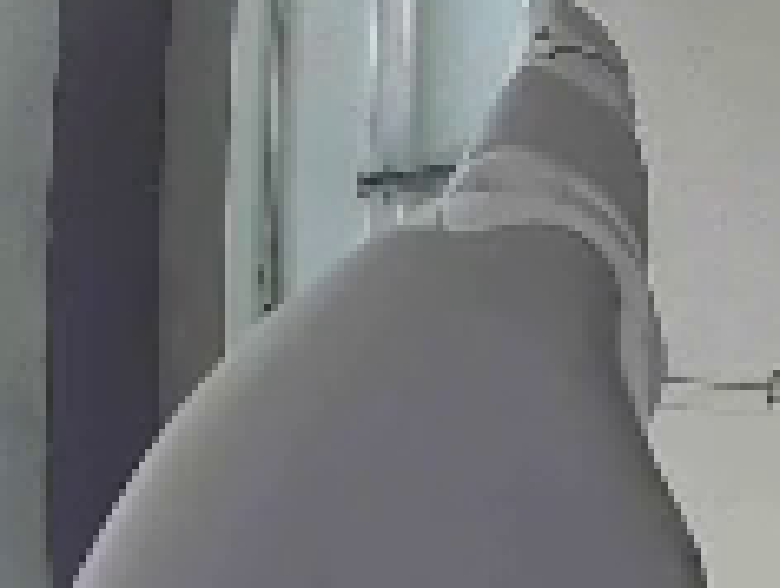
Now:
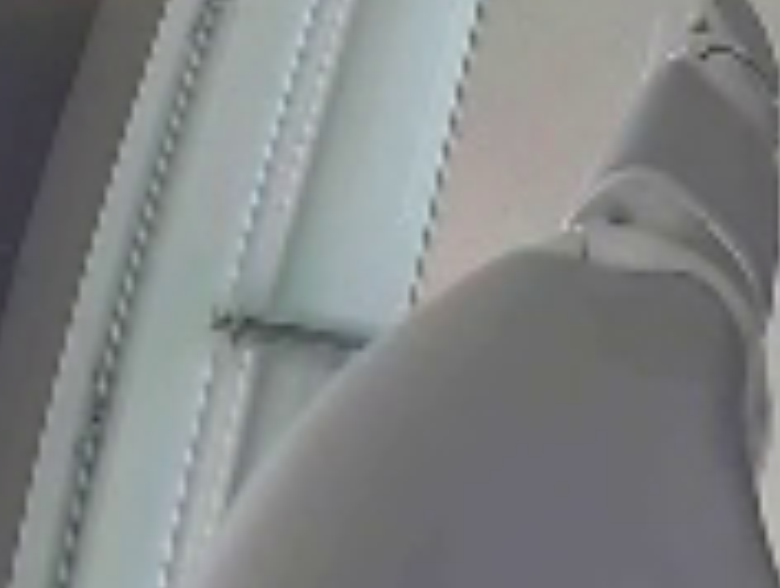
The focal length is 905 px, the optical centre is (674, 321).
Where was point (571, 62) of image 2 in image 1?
out of view
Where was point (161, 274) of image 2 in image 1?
[300, 155]
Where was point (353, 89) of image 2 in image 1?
out of view
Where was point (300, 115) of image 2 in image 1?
out of view
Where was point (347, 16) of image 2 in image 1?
out of view
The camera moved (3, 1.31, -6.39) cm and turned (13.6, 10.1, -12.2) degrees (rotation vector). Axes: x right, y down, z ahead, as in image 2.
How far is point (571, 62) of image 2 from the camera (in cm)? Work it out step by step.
In image 1: out of view, so can't triangulate
Depth ≈ 118.8 cm
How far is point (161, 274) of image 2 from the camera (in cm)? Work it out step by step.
In image 1: (300, 155)
Lens distortion: too large to triangulate
Depth ≈ 167.0 cm
